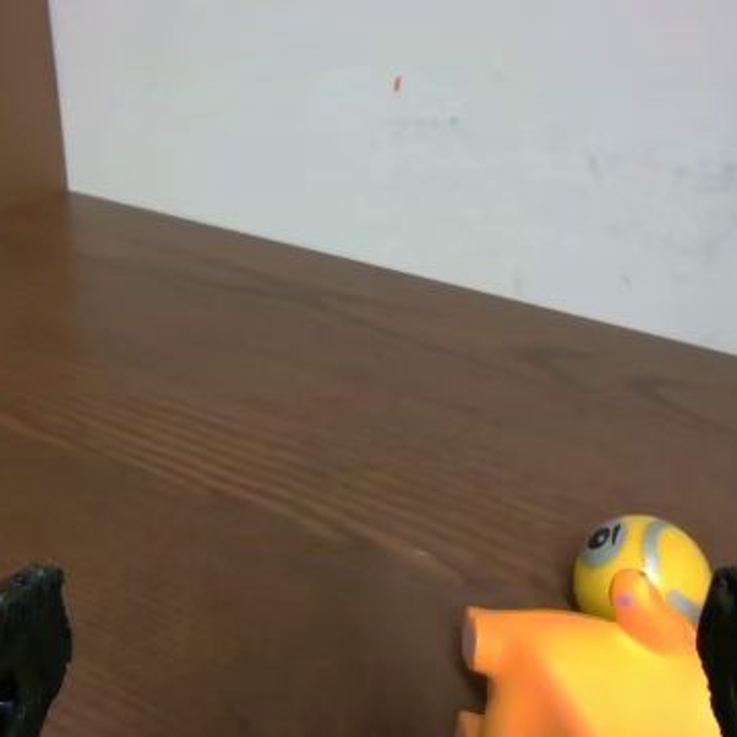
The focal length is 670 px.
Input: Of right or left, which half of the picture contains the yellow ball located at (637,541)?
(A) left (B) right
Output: B
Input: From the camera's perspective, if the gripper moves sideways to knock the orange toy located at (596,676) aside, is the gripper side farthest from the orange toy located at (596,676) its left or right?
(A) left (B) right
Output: A
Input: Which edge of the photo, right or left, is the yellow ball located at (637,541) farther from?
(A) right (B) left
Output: B
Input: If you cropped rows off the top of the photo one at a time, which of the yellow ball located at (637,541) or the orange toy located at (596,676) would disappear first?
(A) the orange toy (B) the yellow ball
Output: B
